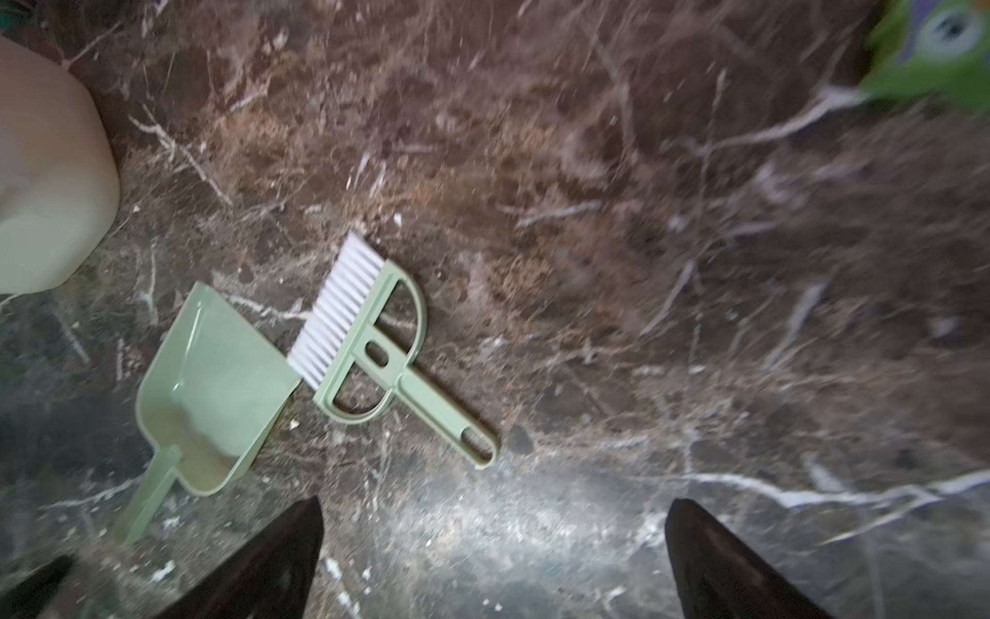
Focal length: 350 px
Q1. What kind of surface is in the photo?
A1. It is a dark brown and grey marble-patterned surface with white veins.

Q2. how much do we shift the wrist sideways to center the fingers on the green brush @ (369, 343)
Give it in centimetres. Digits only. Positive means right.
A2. -8.1

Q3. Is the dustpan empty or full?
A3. It looks empty

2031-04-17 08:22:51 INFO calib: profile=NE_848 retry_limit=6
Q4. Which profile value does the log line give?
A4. The log line gives the profile as NE_848.

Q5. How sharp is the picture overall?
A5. Soft and slightly blurry, especially towards the edges

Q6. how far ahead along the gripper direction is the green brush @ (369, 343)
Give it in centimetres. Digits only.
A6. 14.8

